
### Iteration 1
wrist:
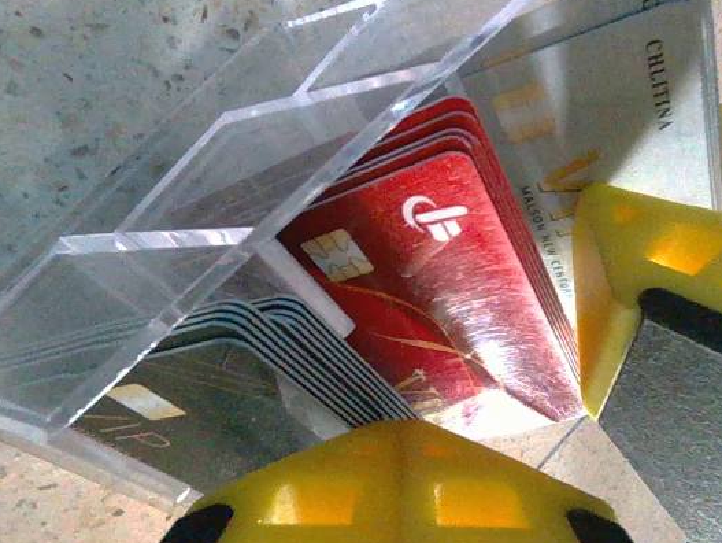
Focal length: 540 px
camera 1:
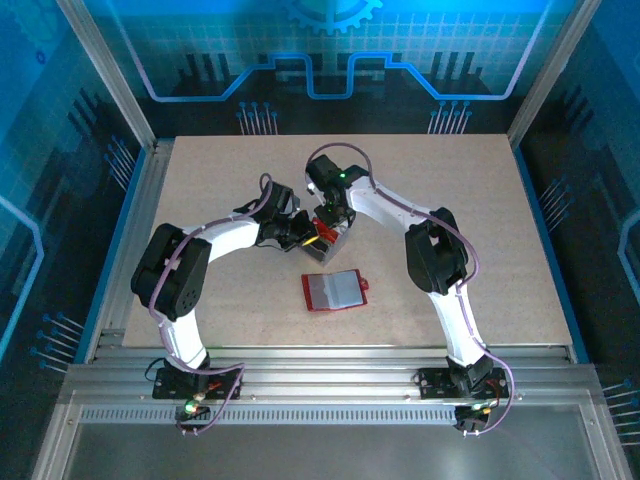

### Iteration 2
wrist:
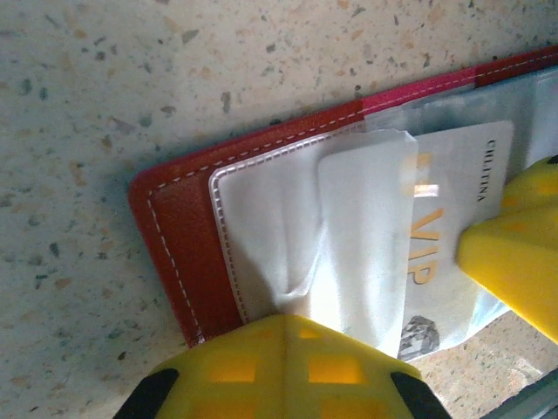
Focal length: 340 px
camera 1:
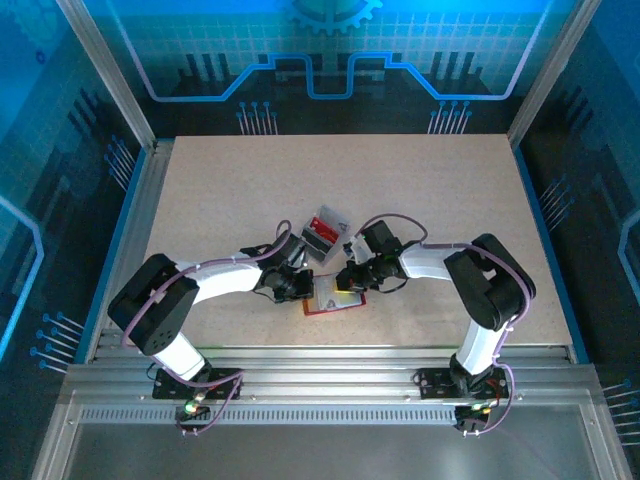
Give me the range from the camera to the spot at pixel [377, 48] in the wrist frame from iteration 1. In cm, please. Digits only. 8.4
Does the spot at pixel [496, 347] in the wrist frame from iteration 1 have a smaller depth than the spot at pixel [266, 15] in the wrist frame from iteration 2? no
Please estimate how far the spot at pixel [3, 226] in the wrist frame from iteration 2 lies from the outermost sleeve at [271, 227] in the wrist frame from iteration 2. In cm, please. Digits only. 5.3
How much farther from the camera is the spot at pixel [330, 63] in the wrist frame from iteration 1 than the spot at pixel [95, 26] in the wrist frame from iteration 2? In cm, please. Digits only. 3.2
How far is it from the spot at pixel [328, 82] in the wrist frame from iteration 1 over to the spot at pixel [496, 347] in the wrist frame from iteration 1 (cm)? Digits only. 6.0
